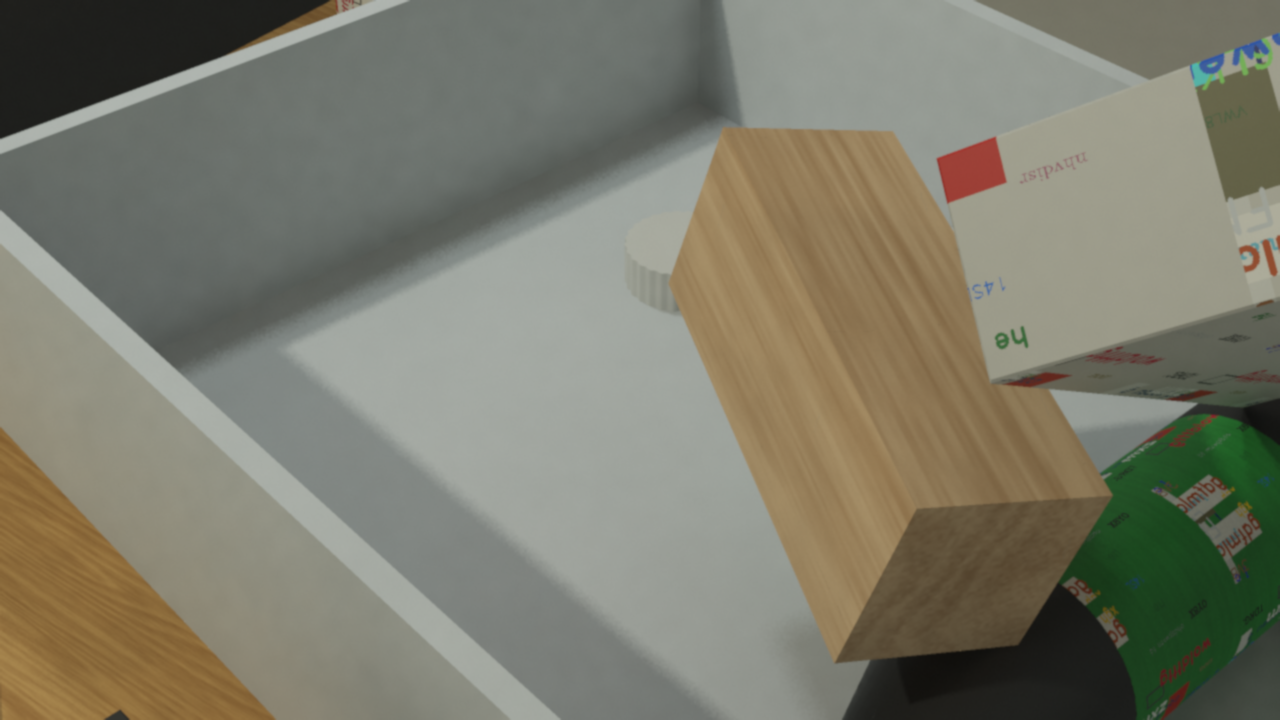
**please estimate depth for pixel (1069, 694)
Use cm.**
The camera is 54.9 centimeters from pixel (1069, 694).

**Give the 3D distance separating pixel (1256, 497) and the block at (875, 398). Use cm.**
approx 17.3 centimeters

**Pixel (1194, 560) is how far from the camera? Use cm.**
Approximately 58.6 centimeters.

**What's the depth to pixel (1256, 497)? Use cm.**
It's roughly 60.7 centimeters from the lens.

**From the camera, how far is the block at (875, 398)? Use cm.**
It's about 51.0 centimeters away.

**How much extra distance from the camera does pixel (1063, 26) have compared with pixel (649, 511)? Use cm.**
230.0 centimeters more distance.

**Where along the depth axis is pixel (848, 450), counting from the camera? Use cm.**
Its depth is about 51.6 centimeters.

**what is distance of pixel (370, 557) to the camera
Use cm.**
Pixel (370, 557) sits about 51.9 centimeters away.

